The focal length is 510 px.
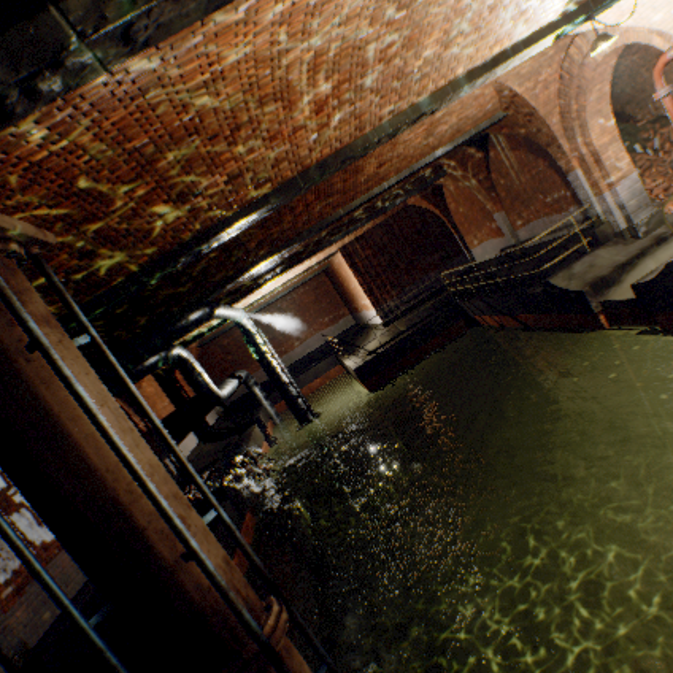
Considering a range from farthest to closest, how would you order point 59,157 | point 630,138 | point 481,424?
point 481,424 > point 630,138 > point 59,157

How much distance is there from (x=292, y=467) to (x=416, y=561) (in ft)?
33.1

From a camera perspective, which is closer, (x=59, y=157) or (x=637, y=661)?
(x=59, y=157)

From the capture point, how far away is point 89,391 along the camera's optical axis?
4525 mm

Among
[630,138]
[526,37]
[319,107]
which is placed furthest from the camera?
[630,138]

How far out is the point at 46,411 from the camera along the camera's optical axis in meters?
4.24

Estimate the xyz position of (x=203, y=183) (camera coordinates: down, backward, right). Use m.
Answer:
(-1.75, -6.16, -1.51)

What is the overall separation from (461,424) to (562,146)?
447 inches

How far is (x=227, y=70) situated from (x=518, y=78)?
8.96 metres

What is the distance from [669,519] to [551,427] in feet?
20.5

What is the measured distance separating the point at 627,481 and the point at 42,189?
42.9 feet

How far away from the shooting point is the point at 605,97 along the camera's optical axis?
11.7 metres

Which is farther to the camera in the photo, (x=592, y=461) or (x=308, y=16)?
(x=592, y=461)

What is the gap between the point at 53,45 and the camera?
2361 millimetres

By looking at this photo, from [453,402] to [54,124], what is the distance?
61.2 feet

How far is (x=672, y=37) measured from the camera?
8712 mm

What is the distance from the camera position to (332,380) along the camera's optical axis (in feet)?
98.7

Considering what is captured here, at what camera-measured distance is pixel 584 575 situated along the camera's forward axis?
10.6m

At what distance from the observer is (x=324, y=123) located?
6453 mm

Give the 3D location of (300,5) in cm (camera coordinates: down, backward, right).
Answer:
(-243, -395, -24)

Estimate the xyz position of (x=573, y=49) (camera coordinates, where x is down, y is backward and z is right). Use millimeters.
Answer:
(-6074, -10883, 5106)

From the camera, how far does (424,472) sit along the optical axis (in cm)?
1932

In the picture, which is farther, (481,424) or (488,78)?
(481,424)
